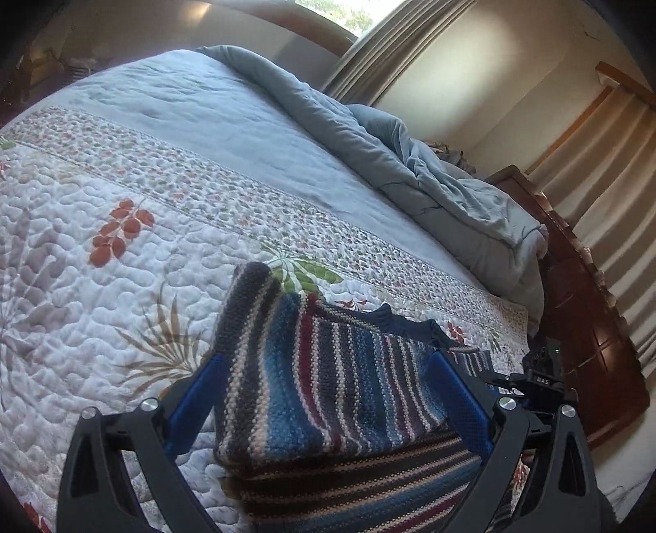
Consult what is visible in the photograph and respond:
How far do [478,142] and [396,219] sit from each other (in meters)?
1.758

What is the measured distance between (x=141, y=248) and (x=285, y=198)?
0.290 m

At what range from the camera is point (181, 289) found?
210mm

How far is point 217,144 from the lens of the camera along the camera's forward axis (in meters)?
0.417

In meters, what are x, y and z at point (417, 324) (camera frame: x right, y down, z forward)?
(0.156, 0.081, 0.416)

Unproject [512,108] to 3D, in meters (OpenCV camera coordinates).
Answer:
(1.623, -1.491, 1.363)

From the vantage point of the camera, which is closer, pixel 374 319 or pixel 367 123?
pixel 374 319

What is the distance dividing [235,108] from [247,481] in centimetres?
78.4

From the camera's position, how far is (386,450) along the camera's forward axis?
8.19 inches

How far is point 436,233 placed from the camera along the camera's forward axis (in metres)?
0.780

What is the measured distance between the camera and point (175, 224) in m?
0.248

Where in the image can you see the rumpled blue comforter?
(431,172)

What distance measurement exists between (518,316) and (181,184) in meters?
1.158

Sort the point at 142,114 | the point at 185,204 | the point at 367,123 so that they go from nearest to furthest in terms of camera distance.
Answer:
the point at 185,204, the point at 142,114, the point at 367,123

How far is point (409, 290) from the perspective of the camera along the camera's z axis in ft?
1.581

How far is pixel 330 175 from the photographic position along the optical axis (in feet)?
2.076

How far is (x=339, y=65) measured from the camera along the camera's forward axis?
112.2 cm

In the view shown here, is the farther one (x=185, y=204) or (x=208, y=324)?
(x=185, y=204)
